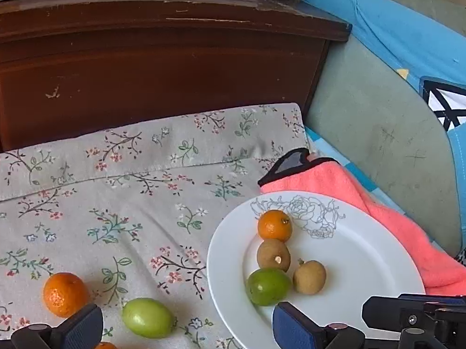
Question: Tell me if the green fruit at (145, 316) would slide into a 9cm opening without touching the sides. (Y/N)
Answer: Y

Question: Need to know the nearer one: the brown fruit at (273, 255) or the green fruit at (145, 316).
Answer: the green fruit

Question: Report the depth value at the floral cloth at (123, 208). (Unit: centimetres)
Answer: about 32.9cm

